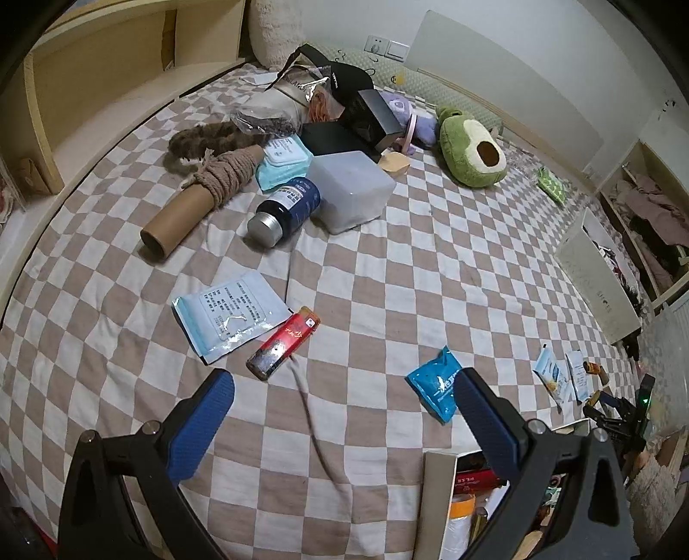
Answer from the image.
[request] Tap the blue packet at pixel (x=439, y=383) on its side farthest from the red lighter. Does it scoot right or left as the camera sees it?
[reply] left
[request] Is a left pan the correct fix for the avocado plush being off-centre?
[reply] no
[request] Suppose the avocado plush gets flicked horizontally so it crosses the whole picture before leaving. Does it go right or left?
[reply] left
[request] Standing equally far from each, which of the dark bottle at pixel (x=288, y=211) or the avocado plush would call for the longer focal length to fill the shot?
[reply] the dark bottle
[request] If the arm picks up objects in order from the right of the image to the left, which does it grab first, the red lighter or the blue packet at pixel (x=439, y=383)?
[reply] the blue packet
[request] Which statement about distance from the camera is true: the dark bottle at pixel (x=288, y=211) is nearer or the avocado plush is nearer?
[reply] the dark bottle is nearer
